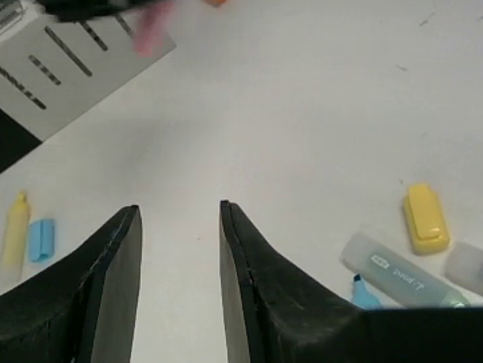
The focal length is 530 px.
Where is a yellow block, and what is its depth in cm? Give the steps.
Position in the image: (423, 209)
Opposite edges: (417, 185), (433, 252)
Apparent size = sqrt((433 - 417)^2 + (252 - 185)^2) = 69 px
Real size: about 4.6 cm
Depth = focal length * real size / apparent size = 530 * 4.6 / 69 = 35.3 cm
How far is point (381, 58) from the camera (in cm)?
46.0
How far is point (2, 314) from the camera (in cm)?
7.5
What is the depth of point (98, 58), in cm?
55.2
